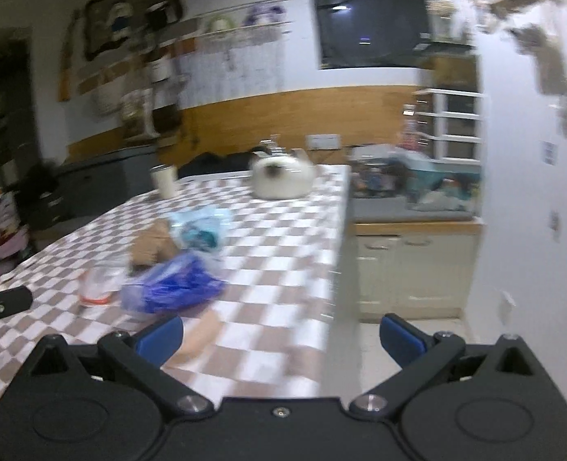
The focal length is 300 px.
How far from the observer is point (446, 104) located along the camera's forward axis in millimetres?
969

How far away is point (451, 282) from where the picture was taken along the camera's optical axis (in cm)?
120.9

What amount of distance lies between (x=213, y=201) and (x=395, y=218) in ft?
2.38

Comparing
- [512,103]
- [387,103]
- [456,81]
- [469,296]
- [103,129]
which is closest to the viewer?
[512,103]

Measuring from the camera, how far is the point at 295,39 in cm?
149.0

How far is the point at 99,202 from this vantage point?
1.70m

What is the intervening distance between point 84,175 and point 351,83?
174.0cm

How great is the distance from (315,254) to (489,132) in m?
0.98

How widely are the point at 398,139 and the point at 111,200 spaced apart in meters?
1.74

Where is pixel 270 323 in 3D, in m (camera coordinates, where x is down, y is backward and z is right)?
(0.100, -0.320, -0.014)

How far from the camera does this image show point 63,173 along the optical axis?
5.596 feet

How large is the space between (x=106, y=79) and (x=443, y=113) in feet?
7.13

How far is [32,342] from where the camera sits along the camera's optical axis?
0.29 m

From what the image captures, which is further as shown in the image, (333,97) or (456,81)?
(333,97)

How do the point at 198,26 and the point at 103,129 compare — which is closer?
the point at 198,26

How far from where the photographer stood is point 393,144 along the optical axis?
1.57 metres

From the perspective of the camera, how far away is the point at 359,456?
4.0 centimetres

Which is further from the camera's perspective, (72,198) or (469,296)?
(72,198)

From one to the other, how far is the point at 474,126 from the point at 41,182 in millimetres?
2652

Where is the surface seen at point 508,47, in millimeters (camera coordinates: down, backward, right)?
(-590, -628, 709)

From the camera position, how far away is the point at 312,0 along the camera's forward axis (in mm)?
1389

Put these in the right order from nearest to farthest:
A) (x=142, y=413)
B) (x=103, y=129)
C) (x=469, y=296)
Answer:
(x=142, y=413) → (x=469, y=296) → (x=103, y=129)

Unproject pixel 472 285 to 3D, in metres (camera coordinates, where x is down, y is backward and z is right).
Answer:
(0.238, -1.162, 0.846)
